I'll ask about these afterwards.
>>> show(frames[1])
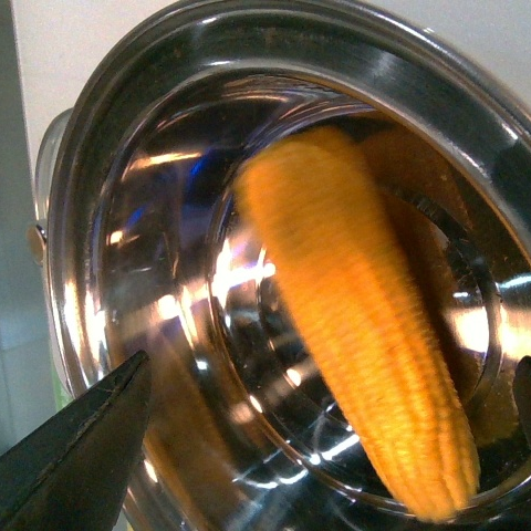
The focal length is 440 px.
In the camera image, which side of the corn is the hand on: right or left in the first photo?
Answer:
left
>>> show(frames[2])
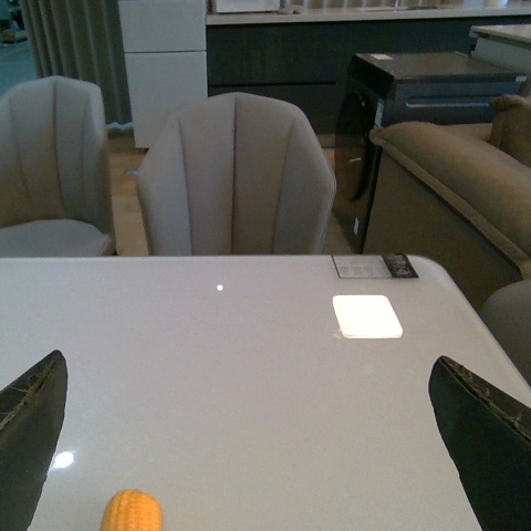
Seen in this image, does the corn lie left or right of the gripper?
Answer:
left
